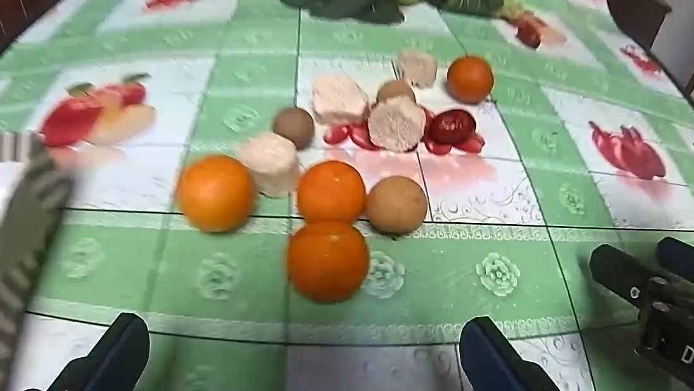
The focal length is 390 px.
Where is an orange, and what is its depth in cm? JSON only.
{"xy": [327, 255], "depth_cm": 14.1}
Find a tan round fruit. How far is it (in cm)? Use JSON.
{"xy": [395, 206], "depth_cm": 16.3}
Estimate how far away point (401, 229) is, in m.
0.167
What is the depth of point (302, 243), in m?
0.145
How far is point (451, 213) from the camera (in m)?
0.185
